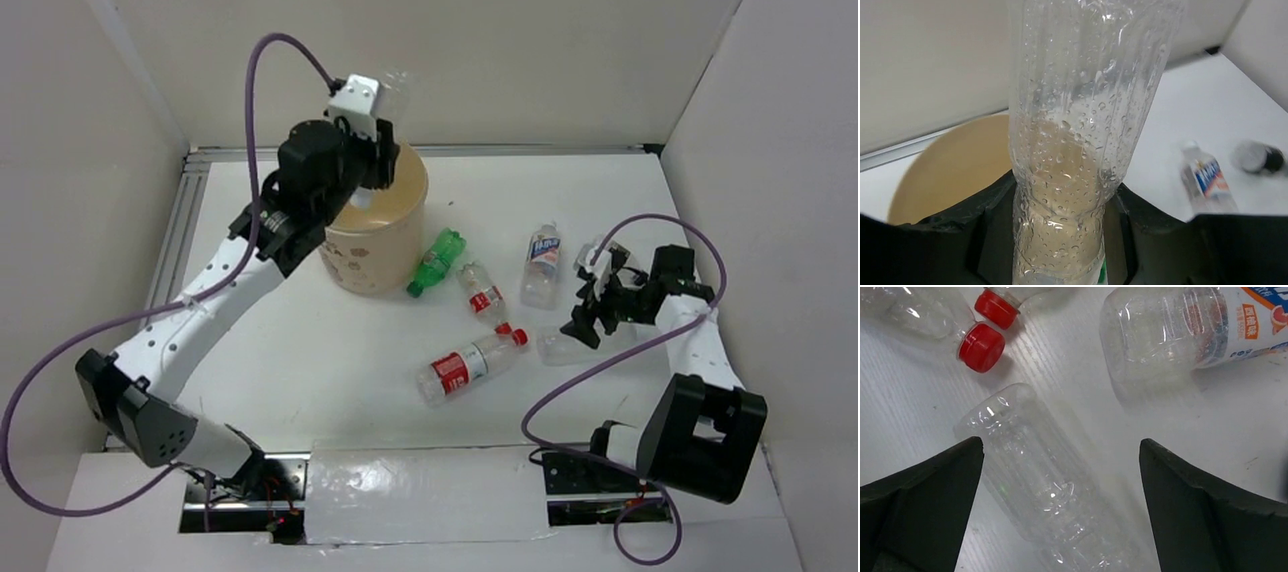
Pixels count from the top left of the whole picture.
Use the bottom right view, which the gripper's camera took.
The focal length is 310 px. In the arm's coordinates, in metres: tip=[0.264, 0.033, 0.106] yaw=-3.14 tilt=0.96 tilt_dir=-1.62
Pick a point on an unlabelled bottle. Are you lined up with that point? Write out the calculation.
Unlabelled bottle: at (1041, 487)
Going straight down, the gripper lands at: (1055, 439)
Error right in the image ~ -0.010 m
Error up in the image ~ -0.036 m
Image right, in the arm's axes = (cos(yaw), sin(yaw)) = (cos(-3.14), sin(-3.14)) = (-1.000, -0.002)
Image up, in the arm's axes = (-sin(yaw), cos(yaw)) = (0.002, -1.000)
Move = error right * image right + error up * image up = -0.010 * (-1.000, -0.002) + (-0.036) * (0.002, -1.000) = (0.010, 0.036) m
New position = tip + move = (0.264, 0.033) + (0.010, 0.036) = (0.274, 0.069) m
Distance to move = sqrt(0.010**2 + 0.036**2) = 0.037 m
Lined up (within 0.02 m)? 0.037 >= 0.02, so no
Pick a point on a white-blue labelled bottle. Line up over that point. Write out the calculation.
White-blue labelled bottle: at (1206, 321)
Going straight down, the gripper lands at: (1055, 439)
Error right in the image ~ 0.094 m
Error up in the image ~ 0.077 m
Image right, in the arm's axes = (cos(yaw), sin(yaw)) = (cos(-3.14), sin(-3.14)) = (-1.000, -0.002)
Image up, in the arm's axes = (-sin(yaw), cos(yaw)) = (0.002, -1.000)
Move = error right * image right + error up * image up = 0.094 * (-1.000, -0.002) + 0.077 * (0.002, -1.000) = (-0.094, -0.077) m
New position = tip + move = (0.264, 0.033) + (-0.094, -0.077) = (0.170, -0.044) m
Distance to move = sqrt((-0.094)**2 + (-0.077)**2) = 0.122 m
Lined up to begin with (within 0.02 m)? 0.122 >= 0.02, so no
